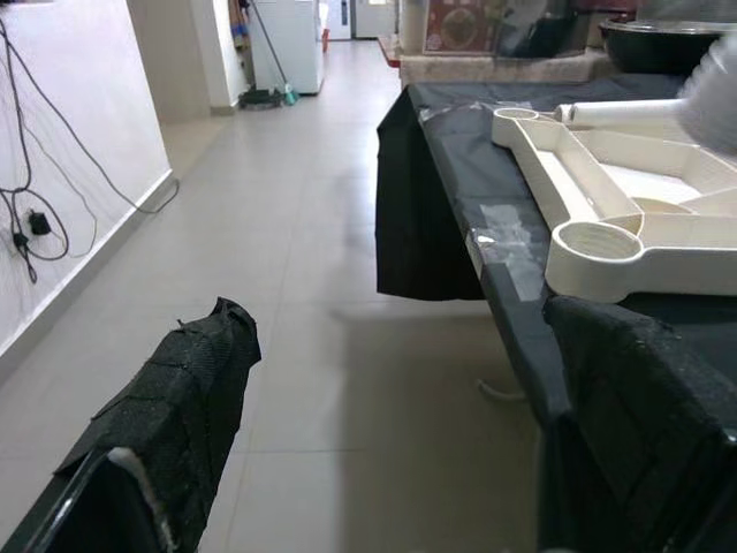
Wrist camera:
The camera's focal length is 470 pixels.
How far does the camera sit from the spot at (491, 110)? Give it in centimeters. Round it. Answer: 70 centimeters.
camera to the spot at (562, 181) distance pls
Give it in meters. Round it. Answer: 0.48 meters.
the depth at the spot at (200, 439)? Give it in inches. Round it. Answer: 3 inches.
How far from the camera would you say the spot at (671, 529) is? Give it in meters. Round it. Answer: 0.06 meters.
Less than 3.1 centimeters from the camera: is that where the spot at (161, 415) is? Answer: Nope.
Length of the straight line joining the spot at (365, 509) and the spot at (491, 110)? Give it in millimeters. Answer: 742 millimeters.
